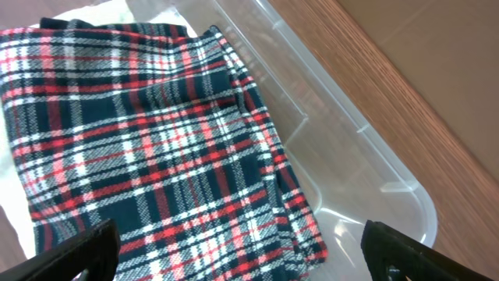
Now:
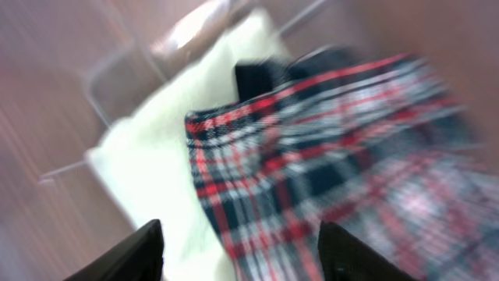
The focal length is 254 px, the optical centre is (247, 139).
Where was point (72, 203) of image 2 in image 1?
out of view
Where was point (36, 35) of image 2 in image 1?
out of view
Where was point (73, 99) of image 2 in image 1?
out of view
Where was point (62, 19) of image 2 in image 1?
out of view
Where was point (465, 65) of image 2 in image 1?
[258, 65]
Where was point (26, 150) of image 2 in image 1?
out of view
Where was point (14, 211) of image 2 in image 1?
out of view
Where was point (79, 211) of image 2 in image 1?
out of view
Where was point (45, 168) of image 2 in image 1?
out of view
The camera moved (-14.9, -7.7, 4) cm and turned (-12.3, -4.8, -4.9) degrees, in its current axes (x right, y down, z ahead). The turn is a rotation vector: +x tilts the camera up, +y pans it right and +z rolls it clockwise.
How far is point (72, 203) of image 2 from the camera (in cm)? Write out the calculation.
Same point in image 1: out of view, so can't triangulate
Estimated depth ~ 24.7 cm
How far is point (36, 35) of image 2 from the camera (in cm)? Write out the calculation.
Same point in image 1: out of view, so can't triangulate
Estimated depth ~ 23.8 cm
